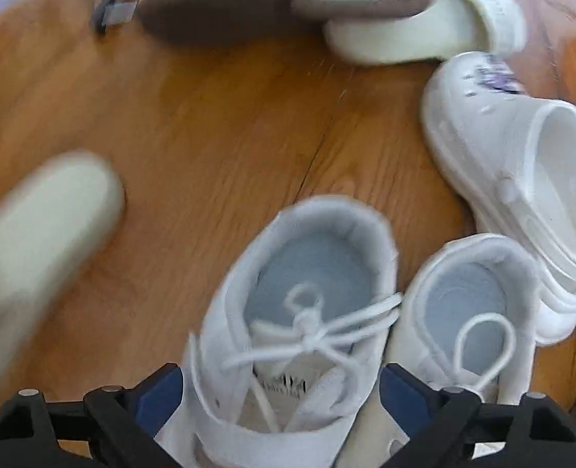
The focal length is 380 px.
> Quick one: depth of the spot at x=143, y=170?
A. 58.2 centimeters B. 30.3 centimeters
B. 30.3 centimeters
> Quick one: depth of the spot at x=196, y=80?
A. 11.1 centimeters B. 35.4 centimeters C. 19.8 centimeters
B. 35.4 centimeters
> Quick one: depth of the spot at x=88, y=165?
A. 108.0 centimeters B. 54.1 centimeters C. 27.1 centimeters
C. 27.1 centimeters
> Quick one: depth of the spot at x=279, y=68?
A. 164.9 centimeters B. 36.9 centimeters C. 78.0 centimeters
B. 36.9 centimeters
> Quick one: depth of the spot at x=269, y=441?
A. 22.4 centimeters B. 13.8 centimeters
B. 13.8 centimeters
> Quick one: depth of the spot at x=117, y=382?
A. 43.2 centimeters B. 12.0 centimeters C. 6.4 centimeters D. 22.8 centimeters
D. 22.8 centimeters
